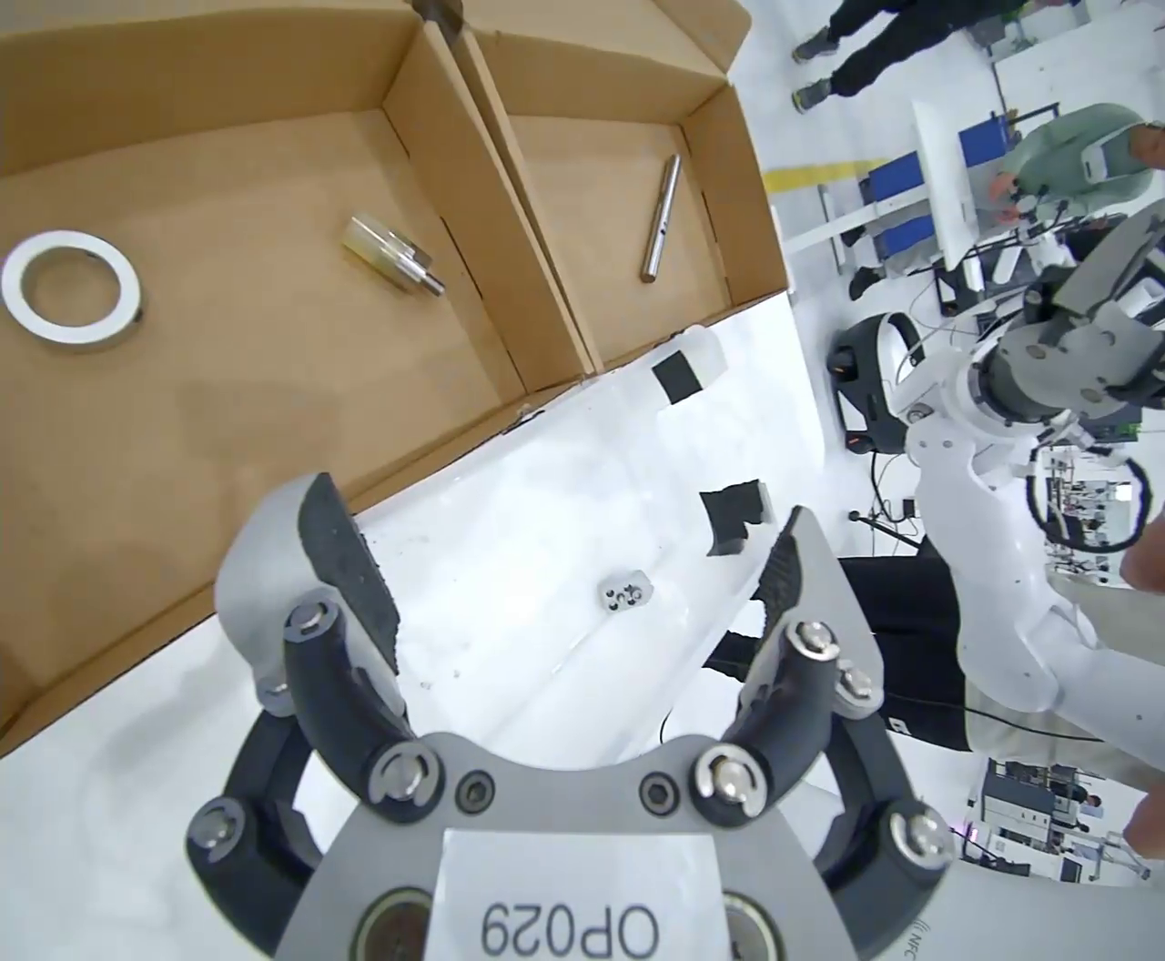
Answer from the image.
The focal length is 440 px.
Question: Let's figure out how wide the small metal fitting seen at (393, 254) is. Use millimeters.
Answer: 26

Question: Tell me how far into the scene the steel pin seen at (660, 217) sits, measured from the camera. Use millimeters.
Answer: 406

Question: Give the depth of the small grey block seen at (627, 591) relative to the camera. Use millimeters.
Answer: 351

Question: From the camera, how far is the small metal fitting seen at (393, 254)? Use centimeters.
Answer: 24.6

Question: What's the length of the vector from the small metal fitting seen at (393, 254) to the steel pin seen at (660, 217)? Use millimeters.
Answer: 276

